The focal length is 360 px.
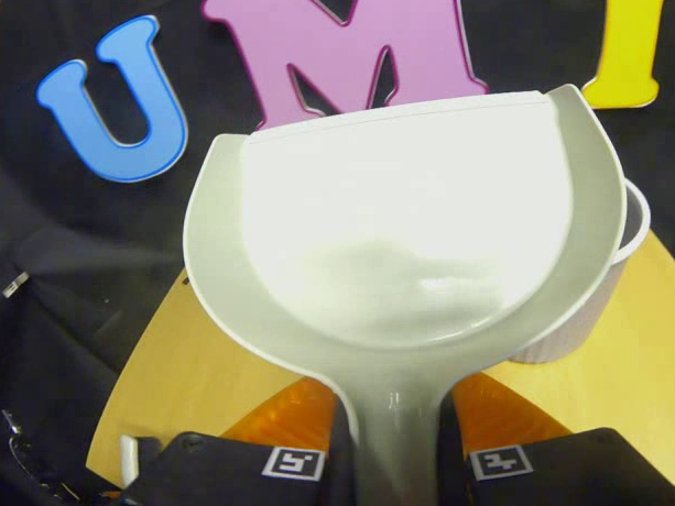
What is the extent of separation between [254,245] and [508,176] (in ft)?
0.46

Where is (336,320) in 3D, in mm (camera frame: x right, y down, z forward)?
(-1, 37, 168)

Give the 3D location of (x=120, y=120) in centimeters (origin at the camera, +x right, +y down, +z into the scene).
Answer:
(-26.0, -15.8, 32.5)

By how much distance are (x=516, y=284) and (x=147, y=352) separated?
1.768 ft

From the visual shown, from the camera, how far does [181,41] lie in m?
0.26

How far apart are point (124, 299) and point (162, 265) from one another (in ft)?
0.44

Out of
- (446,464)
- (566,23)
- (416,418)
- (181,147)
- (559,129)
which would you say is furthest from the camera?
(181,147)

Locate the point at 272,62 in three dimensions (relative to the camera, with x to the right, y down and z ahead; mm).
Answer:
(-66, -192, 272)

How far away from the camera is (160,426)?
0.39m

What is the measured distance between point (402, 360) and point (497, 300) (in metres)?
0.05

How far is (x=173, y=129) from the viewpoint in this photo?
0.34 meters

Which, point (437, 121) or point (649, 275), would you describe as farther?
point (649, 275)

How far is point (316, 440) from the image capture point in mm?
93

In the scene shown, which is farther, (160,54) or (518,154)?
(160,54)

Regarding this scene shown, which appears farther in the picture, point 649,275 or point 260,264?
point 649,275

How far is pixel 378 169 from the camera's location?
17.8 centimetres

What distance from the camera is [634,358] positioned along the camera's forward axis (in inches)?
11.58

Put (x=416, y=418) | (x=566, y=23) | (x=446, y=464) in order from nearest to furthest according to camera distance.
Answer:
1. (x=446, y=464)
2. (x=416, y=418)
3. (x=566, y=23)

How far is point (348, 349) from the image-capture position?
15.5 centimetres

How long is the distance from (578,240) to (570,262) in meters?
0.01

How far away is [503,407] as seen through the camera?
0.10 m

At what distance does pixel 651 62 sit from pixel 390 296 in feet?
1.32

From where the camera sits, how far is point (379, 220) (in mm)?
176
